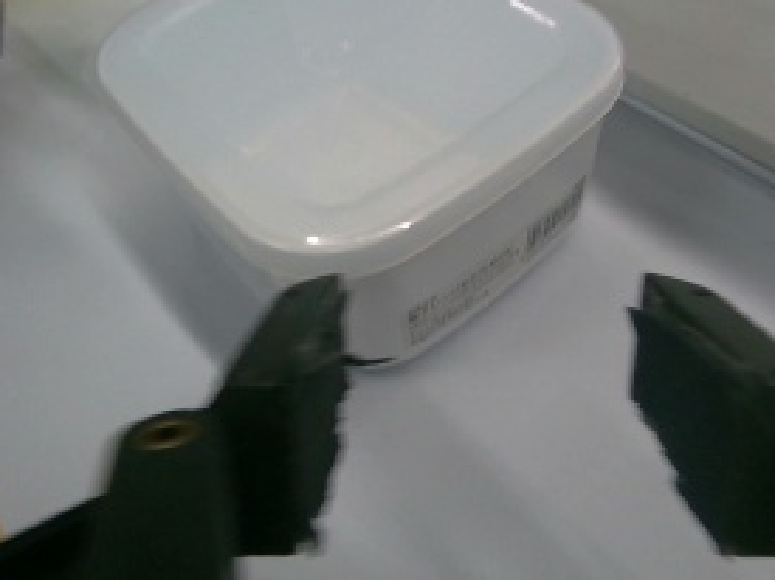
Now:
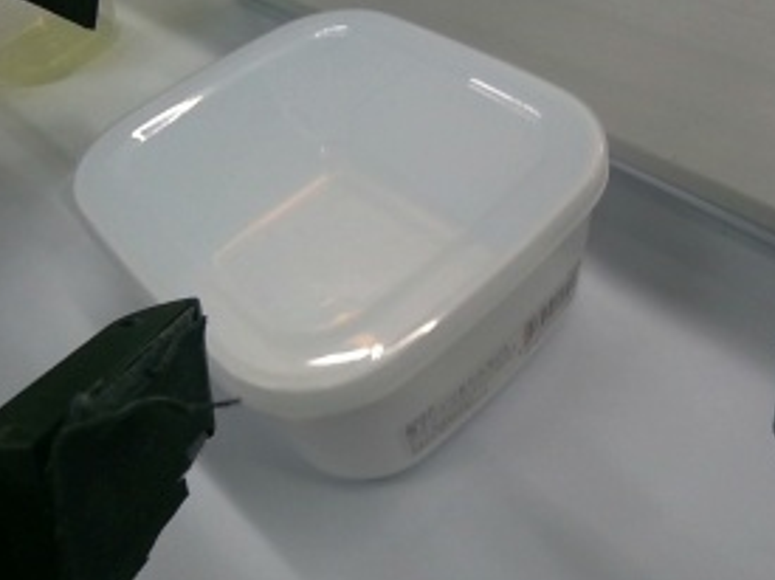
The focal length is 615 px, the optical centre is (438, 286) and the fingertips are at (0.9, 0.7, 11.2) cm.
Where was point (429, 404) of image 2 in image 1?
[432, 292]
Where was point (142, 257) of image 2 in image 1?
[169, 138]
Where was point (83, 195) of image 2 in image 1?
[108, 75]
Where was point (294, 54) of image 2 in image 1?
out of view
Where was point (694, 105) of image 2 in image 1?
[710, 46]
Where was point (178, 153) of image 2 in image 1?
[200, 45]
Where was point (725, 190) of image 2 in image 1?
[734, 127]
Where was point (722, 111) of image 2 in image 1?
[738, 54]
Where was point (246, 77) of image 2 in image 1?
out of view
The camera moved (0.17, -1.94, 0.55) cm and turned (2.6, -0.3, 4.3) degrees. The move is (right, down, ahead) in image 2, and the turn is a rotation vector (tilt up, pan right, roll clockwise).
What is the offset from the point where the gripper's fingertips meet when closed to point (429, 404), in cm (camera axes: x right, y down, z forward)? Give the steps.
Same point in image 1: (432, 292)
Lens distortion: small
Without the rotation = (432, 292) rotated by (-2.6, 0.3, -4.3) degrees = (437, 320)
Parallax in y = 320 − 404 = -84 px
Pixels from centre = 320 − 286 = 34 px
Depth = (focal length × move down − pixels from centre × move ahead) ÷ parallax = (615 × (-1.94) − 34 × 0.55) ÷ (-84) = (-1193.1 − 18.7) ÷ (-84) = -1211.8 ÷ (-84) = 14.4 cm
Right of the camera = (x − centre x) × depth ÷ focal length = (429 − 438) × 14.4 ÷ 615 = -0.2 cm
Down from the camera = (y − centre y) × depth ÷ focal length = (404 − 286) × 14.4 ÷ 615 = 2.8 cm
From the fingertips = (right, down, depth) − fingertips = (-0.2, 2.8, 14.4) − (0.9, 0.7, 11.2) = (-1.1, 2.1, 3.2) cm
Between the fingers? no
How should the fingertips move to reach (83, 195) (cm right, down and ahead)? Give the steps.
Same point in image 1: (108, 75)
Lens distortion: small
Without the rotation = (108, 75) rotated by (-2.6, 0.3, -4.3) degrees = (103, 131)
Parallax in y = 131 − 195 = -64 px
Pixels from centre = 131 − 286 = -155 px
Depth = (focal length × move down − pixels from centre × move ahead) ÷ parallax = (615 × (-1.94) − (-155) × 0.55) ÷ (-64) = (-1193.1 − (-85.25)) ÷ (-64) = -1107.85 ÷ (-64) = 17.3 cm
Right of the camera = (x − centre x) × depth ÷ focal length = (83 − 438) × 17.3 ÷ 615 = -10.0 cm
Down from the camera = (y − centre y) × depth ÷ focal length = (195 − 286) × 17.3 ÷ 615 = -2.6 cm
From the fingertips = (right, down, depth) − fingertips = (-10.0, -2.6, 17.3) − (0.9, 0.7, 11.2) = (-10.9, -3.3, 6.1) cm
Between the fingers? no
